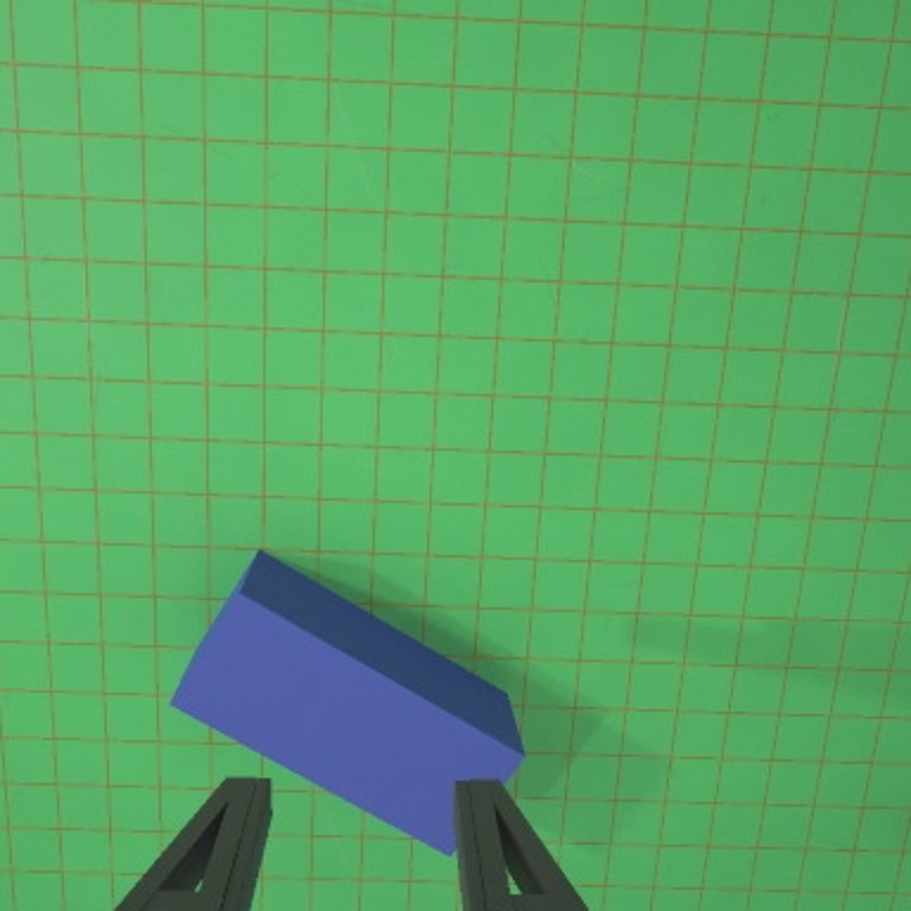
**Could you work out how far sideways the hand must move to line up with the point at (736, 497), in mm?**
That's 94 mm right.

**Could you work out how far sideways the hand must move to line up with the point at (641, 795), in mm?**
That's 75 mm right.

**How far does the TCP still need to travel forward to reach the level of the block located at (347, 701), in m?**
Approx. 0.062 m.

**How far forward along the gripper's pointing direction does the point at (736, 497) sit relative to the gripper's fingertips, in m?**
Roughly 0.092 m ahead of the tips.

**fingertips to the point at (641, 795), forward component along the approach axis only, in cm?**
9.3 cm forward.

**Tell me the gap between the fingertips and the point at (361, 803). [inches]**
The point at (361, 803) is 3.0 in away.

